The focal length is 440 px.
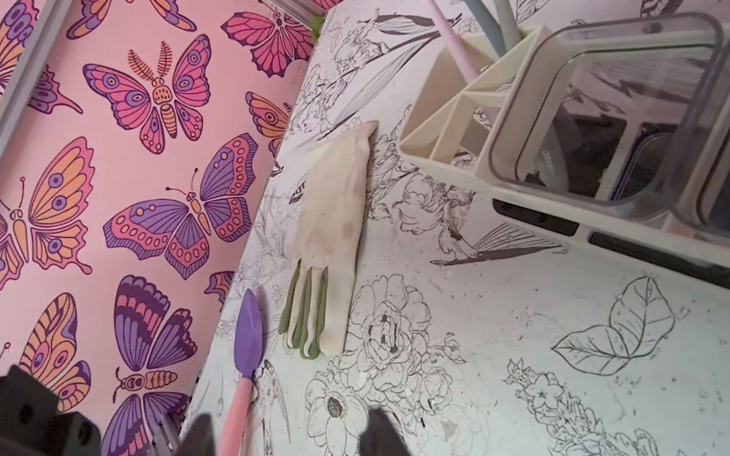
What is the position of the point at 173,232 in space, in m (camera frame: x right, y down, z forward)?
(-0.325, 0.007, 0.708)

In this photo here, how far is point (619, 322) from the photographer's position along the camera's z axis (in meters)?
0.281

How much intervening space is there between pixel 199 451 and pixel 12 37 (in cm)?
72.3

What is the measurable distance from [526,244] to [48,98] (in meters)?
0.653

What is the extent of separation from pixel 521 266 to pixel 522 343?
49 millimetres

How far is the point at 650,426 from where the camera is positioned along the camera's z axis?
0.257 meters

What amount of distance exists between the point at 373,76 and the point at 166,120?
35.9 cm

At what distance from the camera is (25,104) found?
540 millimetres

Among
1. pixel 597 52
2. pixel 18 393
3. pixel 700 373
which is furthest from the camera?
pixel 700 373

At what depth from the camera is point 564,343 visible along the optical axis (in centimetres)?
29.9

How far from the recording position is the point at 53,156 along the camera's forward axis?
58.7 centimetres

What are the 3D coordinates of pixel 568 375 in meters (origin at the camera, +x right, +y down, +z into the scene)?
(0.114, 0.078, 0.292)

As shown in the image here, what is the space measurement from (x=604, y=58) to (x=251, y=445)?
1.576 feet

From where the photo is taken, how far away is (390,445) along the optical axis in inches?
3.45

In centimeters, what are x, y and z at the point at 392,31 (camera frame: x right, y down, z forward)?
(3.2, -23.7, 56.4)

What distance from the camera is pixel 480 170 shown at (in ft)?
0.766

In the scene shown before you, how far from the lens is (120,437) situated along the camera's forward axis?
68.8 centimetres

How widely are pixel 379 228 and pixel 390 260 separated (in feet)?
0.133

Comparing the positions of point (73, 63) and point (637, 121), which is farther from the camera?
point (73, 63)

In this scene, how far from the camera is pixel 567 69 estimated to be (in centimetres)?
23.2

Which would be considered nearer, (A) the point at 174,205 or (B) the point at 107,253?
(B) the point at 107,253

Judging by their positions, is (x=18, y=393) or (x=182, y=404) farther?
(x=182, y=404)

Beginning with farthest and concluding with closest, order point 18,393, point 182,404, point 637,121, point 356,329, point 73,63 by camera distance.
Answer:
1. point 182,404
2. point 73,63
3. point 356,329
4. point 637,121
5. point 18,393
